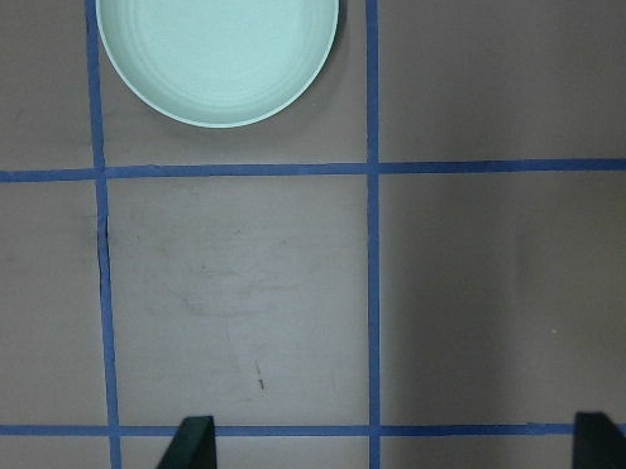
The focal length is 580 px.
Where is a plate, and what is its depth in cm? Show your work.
Location: (219, 1)
Edge pixels: (98, 20), (337, 20)
Size in pixels = 337 - 98 = 239 px
Physical size: about 19.6 cm
Depth = focal length * physical size / size in pixels = 580 * 19.6 / 239 = 47.6 cm
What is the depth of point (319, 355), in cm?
53.0
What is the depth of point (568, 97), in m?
0.502
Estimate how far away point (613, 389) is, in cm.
52.6
